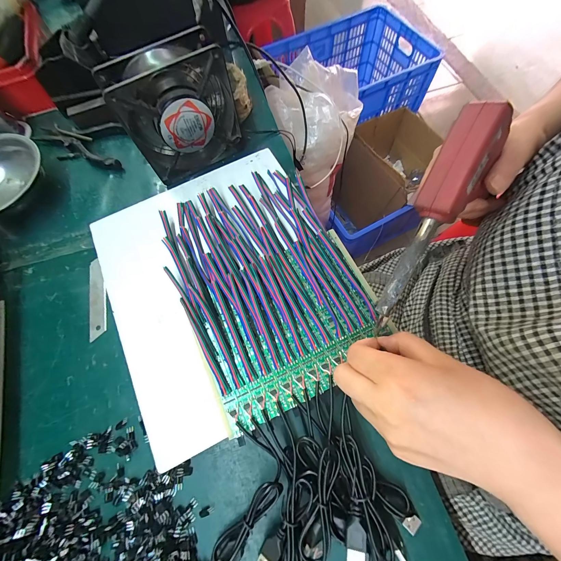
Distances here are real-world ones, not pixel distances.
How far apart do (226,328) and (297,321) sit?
6.5 cm

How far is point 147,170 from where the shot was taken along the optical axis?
0.34 m

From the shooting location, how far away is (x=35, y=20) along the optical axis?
1.281 ft

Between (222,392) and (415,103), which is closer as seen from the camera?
(222,392)

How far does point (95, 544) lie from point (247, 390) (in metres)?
0.17

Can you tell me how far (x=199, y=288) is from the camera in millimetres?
244

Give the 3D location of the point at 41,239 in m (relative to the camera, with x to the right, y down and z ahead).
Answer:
(-0.295, -0.050, 0.314)

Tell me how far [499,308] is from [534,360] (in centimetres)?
4.4

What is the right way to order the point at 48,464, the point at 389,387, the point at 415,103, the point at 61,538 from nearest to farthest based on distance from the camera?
the point at 389,387 < the point at 61,538 < the point at 48,464 < the point at 415,103

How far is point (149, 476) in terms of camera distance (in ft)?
0.73

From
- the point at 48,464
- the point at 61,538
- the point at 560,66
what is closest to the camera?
the point at 61,538

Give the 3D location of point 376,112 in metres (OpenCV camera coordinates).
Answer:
(0.379, -0.663, 1.006)

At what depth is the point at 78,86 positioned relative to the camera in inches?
14.01

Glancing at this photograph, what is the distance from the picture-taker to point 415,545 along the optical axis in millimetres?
198

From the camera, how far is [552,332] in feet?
0.49

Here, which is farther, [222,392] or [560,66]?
[560,66]

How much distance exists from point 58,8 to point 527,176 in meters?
0.85

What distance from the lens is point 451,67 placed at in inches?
55.90

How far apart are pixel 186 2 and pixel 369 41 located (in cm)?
119.3

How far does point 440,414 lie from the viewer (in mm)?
142

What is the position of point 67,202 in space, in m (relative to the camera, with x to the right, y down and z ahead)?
(-0.278, -0.102, 0.333)

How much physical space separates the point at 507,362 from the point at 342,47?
1515 millimetres

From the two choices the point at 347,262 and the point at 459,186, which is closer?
the point at 459,186
